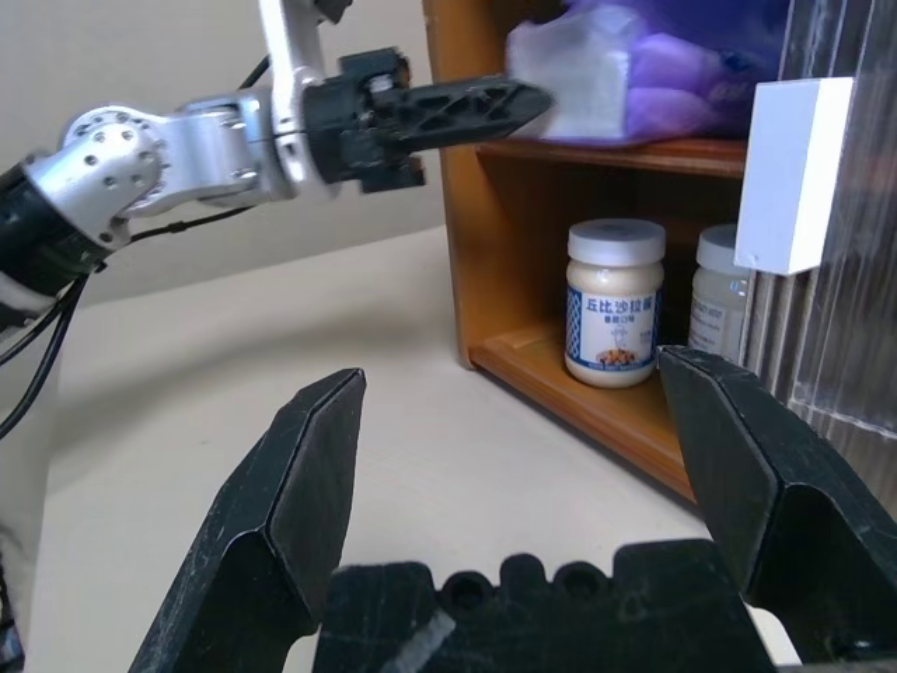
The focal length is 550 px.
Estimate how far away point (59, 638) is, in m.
0.200
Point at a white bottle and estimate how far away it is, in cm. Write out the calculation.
Location: (614, 272)
Edge pixels: (609, 387), (617, 219)
Span in the image = √((617 − 609)² + (387 − 219)²) = 168 px
Actual span ≈ 9.9 cm
Distance from the camera = focal length × actual span ÷ span in the image = 550 × 9.9 ÷ 168 = 32.4 cm
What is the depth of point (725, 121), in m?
0.242
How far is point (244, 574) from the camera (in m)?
0.065
